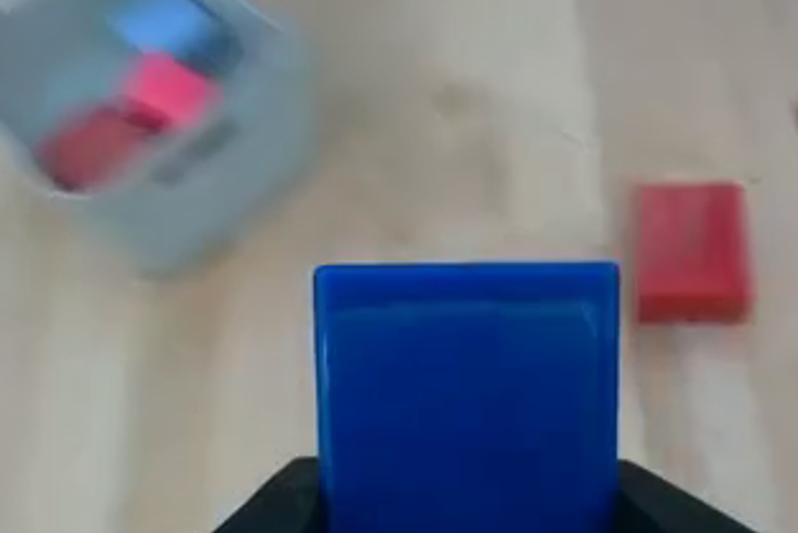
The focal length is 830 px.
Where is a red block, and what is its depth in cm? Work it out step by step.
Location: (692, 261)
Edge pixels: (693, 184), (693, 320)
Size in pixels = 320 - 184 = 136 px
Actual size ≈ 6.0 cm
Distance from the camera = focal length × actual size / size in pixels = 830 × 6.0 / 136 = 36.6 cm
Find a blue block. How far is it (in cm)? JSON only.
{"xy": [465, 350], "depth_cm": 9.3}
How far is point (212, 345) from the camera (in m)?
0.40
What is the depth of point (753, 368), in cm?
34.4
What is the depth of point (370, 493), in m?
0.09
